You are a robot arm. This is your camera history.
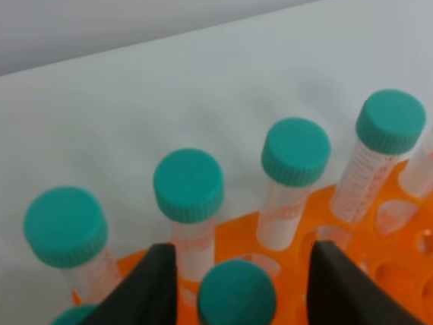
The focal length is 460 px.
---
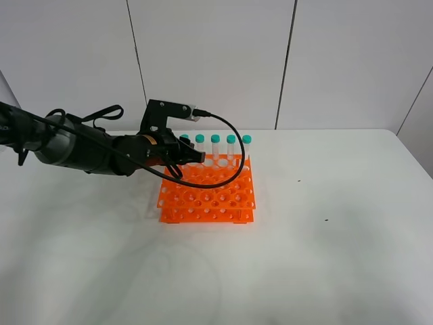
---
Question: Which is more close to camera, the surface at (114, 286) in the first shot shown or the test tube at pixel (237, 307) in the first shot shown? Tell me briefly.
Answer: The test tube at pixel (237, 307) in the first shot shown is in front.

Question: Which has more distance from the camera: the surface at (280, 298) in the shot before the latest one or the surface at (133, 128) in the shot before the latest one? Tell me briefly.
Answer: My answer is the surface at (133, 128) in the shot before the latest one.

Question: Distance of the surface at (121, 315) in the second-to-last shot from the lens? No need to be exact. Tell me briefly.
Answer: The depth is 9 cm.

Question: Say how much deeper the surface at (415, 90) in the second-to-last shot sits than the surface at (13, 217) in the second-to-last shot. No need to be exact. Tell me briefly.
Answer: Just about 5 cm.

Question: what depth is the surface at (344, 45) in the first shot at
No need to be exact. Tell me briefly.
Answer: It's roughly 33 cm from the lens.

